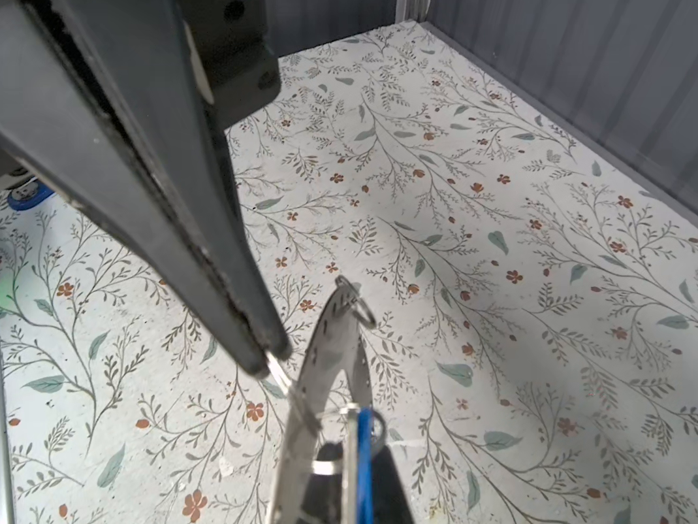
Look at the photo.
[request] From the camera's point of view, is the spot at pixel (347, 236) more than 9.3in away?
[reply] Yes.
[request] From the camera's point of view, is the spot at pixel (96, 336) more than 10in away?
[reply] Yes.
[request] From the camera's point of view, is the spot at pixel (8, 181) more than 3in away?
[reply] Yes.
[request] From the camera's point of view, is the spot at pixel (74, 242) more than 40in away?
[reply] No.
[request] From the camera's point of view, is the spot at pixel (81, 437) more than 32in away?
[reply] No.
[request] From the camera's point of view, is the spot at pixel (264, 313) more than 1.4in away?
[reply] Yes.
